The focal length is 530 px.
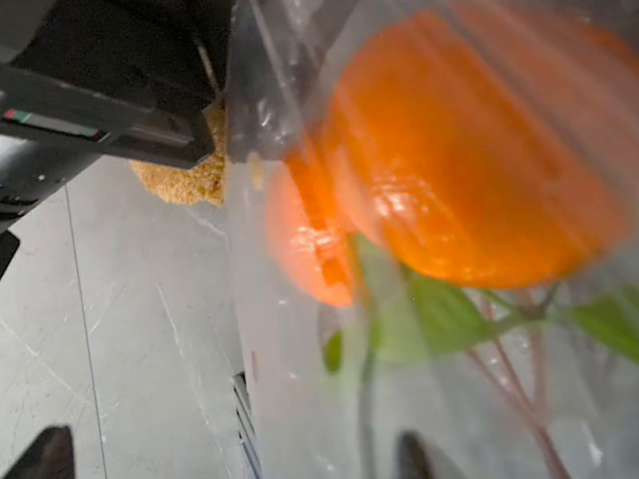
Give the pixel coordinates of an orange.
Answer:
[485, 160]

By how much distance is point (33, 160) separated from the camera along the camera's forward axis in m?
0.154

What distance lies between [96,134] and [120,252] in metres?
0.487

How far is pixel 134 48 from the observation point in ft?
0.513

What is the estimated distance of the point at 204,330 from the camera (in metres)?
0.659

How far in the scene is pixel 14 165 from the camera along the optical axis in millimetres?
155

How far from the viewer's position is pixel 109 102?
13.6 centimetres

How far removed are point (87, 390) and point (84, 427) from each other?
0.043 metres

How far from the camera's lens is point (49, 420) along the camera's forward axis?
0.617 metres

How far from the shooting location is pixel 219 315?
0.662m

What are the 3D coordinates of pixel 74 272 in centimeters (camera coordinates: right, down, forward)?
(-28.5, 3.5, 58.9)

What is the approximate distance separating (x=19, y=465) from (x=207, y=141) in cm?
13.2

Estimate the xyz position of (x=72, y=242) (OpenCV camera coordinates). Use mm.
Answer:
(-284, 3, 580)

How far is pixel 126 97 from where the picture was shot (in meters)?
0.141

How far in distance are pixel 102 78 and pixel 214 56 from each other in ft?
0.232
